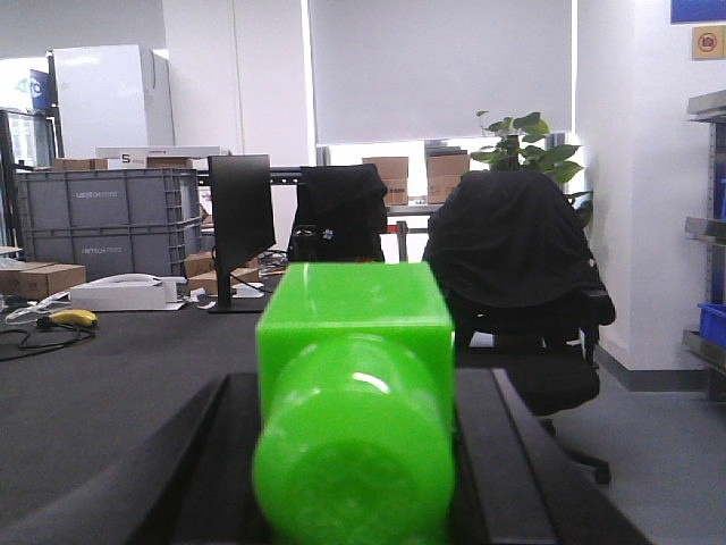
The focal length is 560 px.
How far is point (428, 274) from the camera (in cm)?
11.5
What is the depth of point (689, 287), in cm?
250.6
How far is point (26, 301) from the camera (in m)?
1.75
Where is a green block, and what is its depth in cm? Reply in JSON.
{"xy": [354, 342], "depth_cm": 8.9}
